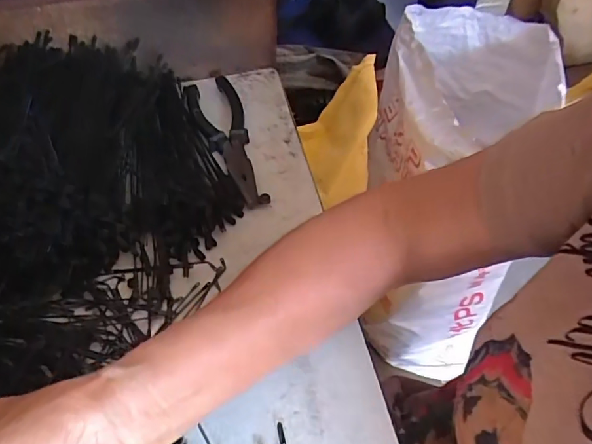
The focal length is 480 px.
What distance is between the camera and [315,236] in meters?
0.307

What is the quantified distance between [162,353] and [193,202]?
0.172m

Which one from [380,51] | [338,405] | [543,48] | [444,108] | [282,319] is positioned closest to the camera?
[282,319]

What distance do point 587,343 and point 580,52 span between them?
1.978m

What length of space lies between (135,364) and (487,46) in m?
0.893

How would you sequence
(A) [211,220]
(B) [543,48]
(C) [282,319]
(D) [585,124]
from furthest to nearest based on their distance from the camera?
(B) [543,48] → (A) [211,220] → (C) [282,319] → (D) [585,124]

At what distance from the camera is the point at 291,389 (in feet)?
1.061

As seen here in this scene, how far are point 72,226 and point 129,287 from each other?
0.211 feet

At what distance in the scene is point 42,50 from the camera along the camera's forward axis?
0.463 metres

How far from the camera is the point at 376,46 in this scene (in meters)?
1.070

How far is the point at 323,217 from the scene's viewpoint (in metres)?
0.321

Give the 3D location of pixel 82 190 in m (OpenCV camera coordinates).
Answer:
(-0.168, -0.024, 0.356)

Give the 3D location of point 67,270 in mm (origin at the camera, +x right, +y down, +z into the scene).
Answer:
(-181, 39, 359)

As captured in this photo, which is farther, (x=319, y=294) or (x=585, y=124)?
(x=319, y=294)

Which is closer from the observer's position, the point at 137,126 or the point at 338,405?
the point at 338,405

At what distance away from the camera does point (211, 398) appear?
0.258m

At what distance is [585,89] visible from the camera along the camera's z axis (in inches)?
54.99

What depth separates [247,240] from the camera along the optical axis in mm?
401

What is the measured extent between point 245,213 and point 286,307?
14.9cm

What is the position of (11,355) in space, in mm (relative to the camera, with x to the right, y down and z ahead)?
(-201, 95, 320)

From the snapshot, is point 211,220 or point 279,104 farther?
point 279,104

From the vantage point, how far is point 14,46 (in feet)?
1.482

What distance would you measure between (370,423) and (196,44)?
0.413m
